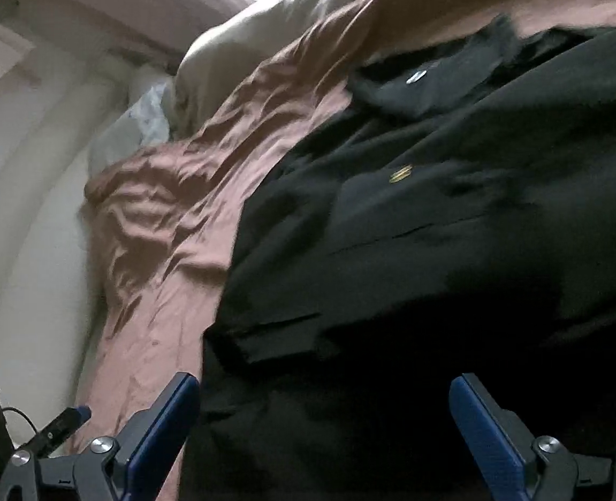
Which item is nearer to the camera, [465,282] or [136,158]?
[465,282]

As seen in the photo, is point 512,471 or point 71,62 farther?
point 71,62

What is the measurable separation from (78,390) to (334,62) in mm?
1150

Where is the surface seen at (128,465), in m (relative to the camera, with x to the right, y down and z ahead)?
(-0.042, 0.047, 0.058)

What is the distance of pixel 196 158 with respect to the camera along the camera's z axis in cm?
83.9

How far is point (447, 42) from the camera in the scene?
37.8 cm

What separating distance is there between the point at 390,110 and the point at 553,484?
37.7 cm

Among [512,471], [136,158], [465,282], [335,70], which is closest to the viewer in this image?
[512,471]

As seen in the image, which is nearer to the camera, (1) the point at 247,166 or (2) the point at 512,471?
(2) the point at 512,471

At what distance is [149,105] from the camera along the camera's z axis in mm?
1075

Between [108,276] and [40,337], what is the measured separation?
34.6 centimetres

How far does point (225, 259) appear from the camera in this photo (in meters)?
0.468

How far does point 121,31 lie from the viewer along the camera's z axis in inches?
45.92

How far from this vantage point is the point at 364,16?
492 millimetres

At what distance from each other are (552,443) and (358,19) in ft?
2.095

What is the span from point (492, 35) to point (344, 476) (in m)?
0.478

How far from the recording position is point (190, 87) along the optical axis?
3.213 feet

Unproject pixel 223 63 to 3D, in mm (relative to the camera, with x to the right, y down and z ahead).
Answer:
(-255, -565, 892)

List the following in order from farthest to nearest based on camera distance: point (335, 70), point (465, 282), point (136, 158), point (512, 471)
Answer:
point (136, 158) > point (335, 70) > point (465, 282) > point (512, 471)

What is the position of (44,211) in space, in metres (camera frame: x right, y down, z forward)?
(-0.959, -0.170, 0.965)

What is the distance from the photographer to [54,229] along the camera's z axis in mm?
963

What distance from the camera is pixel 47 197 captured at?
99.2cm

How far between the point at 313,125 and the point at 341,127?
11.9cm
